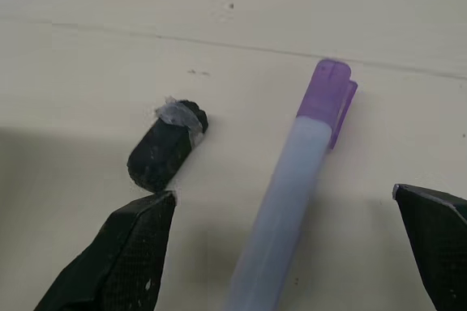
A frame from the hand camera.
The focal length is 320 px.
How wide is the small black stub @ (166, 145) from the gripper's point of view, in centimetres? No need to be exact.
around 2 cm
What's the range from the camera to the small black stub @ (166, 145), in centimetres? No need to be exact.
around 13 cm
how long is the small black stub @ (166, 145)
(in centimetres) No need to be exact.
around 4 cm
